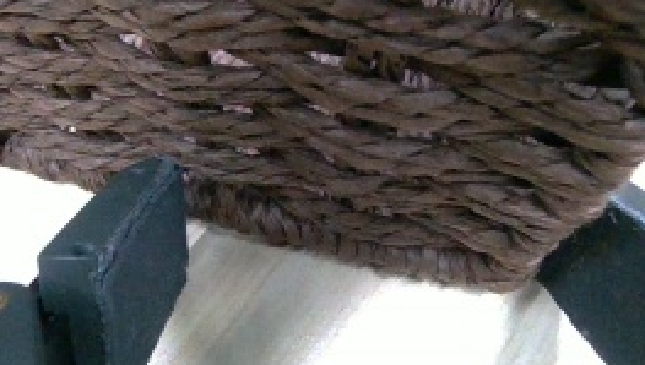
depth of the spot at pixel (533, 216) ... 7.4 centimetres
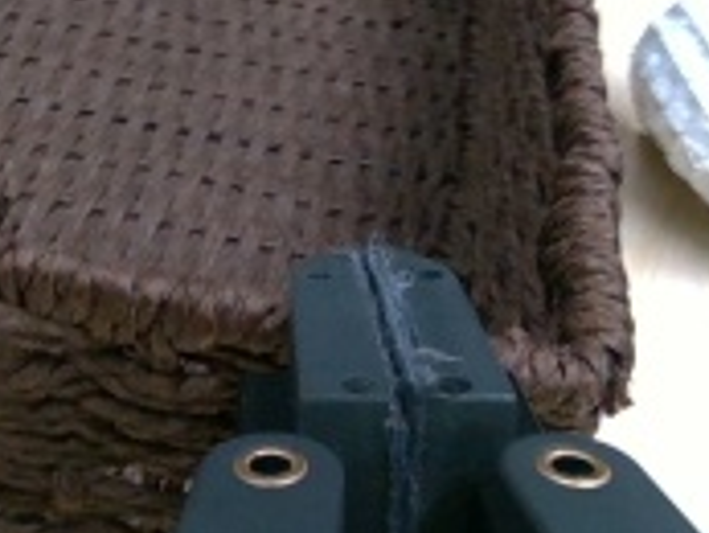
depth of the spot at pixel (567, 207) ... 14.5 centimetres
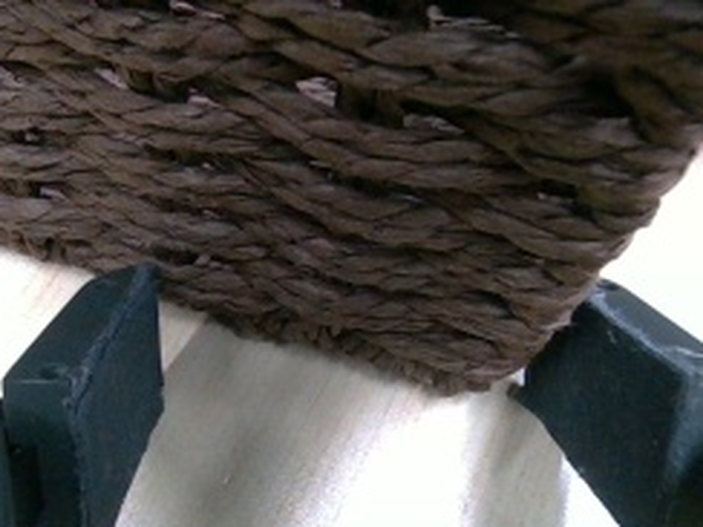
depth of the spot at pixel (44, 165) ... 8.1 centimetres
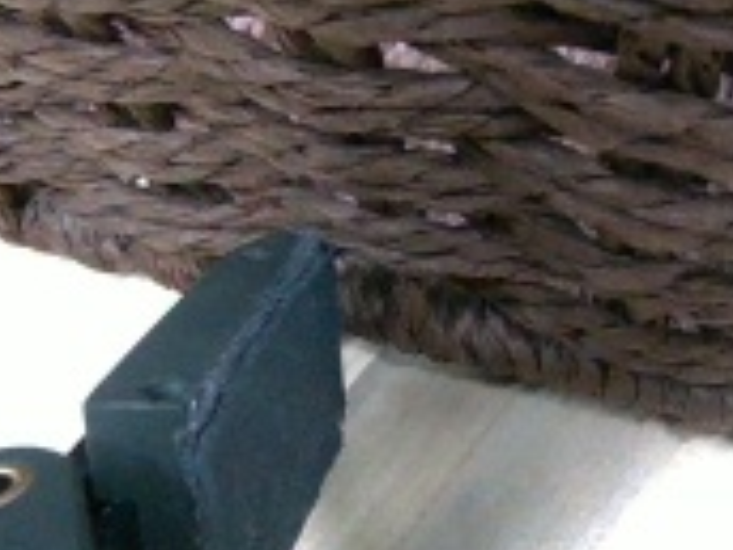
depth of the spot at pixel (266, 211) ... 9.5 centimetres
